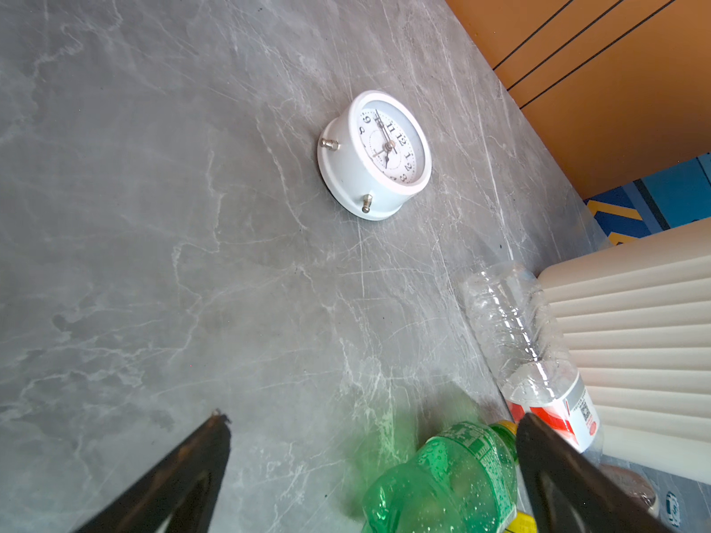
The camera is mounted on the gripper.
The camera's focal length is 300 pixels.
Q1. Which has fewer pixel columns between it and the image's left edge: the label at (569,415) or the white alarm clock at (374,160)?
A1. the white alarm clock

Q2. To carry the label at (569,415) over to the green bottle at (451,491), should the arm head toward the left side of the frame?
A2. yes

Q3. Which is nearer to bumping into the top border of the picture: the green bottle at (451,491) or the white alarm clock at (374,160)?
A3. the white alarm clock

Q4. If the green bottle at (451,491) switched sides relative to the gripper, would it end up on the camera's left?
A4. yes

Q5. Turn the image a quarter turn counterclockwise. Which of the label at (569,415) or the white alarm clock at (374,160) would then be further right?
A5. the label

